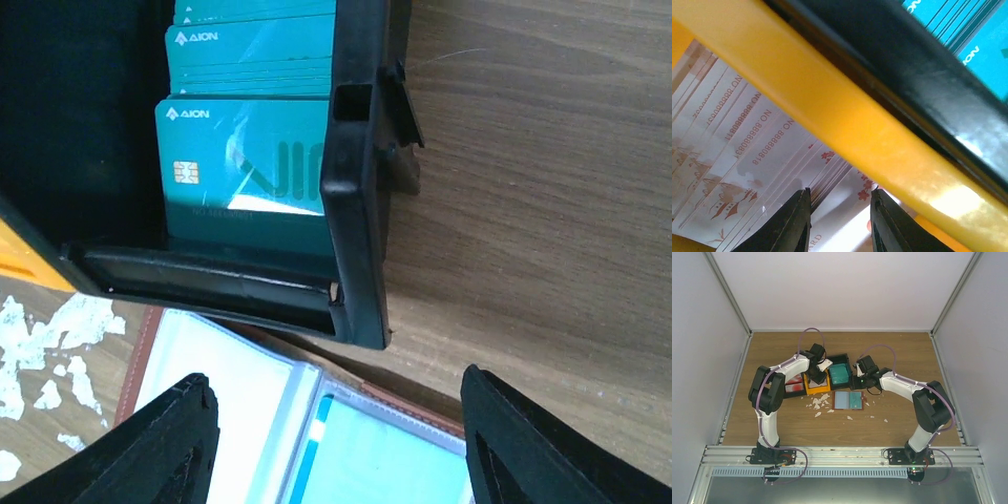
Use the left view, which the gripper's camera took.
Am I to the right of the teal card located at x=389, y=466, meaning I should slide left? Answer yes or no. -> No.
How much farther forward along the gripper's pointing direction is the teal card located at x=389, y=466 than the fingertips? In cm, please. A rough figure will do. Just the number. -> 2
